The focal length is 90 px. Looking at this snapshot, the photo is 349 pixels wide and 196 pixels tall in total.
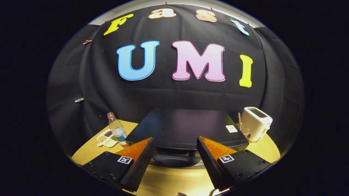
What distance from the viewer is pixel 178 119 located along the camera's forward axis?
281mm

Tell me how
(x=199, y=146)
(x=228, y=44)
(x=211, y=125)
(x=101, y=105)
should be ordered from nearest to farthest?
(x=199, y=146) → (x=211, y=125) → (x=228, y=44) → (x=101, y=105)

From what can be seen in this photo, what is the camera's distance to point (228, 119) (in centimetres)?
26.4

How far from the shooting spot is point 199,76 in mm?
531

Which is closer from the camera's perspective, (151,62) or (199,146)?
(199,146)

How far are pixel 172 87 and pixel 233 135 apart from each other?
464 mm

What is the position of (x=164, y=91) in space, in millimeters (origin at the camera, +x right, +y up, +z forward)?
(-82, 72, 570)

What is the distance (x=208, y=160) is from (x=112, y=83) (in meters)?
0.761

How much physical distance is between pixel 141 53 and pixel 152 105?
42.3 cm

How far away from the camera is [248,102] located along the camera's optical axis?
579 millimetres

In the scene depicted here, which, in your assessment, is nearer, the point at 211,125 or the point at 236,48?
the point at 211,125

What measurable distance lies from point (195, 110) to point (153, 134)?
0.639 feet

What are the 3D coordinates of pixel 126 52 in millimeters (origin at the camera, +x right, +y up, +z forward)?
(-364, 409, 474)

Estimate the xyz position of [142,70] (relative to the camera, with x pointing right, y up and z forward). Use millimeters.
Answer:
(-227, 234, 526)

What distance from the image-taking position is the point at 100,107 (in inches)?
24.23

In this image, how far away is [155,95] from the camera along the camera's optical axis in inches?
22.78

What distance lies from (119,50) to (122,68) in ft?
0.598

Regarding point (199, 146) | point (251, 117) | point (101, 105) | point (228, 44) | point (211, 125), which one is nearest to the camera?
point (199, 146)

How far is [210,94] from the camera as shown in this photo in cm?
56.7

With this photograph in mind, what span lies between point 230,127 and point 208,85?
395 mm

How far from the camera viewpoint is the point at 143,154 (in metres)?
0.083

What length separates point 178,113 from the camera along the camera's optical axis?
317 mm

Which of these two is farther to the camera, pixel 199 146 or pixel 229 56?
pixel 229 56
